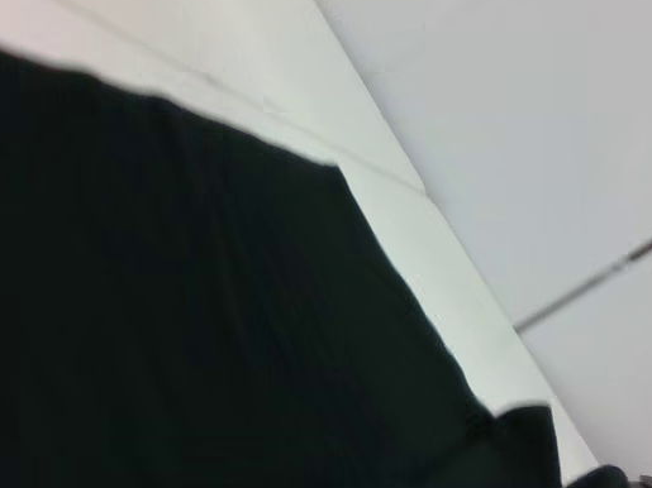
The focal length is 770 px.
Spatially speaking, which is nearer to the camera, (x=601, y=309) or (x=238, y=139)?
(x=238, y=139)

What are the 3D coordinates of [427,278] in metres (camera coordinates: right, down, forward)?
(0.098, 0.034, 0.746)

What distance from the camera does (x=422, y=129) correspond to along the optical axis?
1.00 m

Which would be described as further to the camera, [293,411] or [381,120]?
[381,120]

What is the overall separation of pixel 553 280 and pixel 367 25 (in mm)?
418

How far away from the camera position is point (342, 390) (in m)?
0.43

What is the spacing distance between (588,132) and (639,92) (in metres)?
0.07

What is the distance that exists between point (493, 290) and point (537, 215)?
104mm

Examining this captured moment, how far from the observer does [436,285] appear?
76.0 cm

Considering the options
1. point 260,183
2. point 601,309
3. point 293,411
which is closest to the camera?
point 293,411

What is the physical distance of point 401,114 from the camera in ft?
3.31

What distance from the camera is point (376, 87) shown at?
1029 mm

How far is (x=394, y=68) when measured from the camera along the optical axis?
3.345ft

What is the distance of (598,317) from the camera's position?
2.914 feet

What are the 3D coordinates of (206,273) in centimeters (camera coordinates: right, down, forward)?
(-5.8, 1.4, 37.5)

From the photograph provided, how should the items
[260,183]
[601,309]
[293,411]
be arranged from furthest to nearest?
[601,309] → [260,183] → [293,411]

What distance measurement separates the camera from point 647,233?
0.87 meters

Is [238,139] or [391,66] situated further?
[391,66]

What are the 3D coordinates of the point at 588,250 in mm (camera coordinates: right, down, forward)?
(305, 8, 897)

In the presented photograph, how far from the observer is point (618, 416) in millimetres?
871

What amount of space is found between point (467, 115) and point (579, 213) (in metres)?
0.18

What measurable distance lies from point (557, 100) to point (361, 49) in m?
0.27

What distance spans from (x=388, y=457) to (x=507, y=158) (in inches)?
23.46
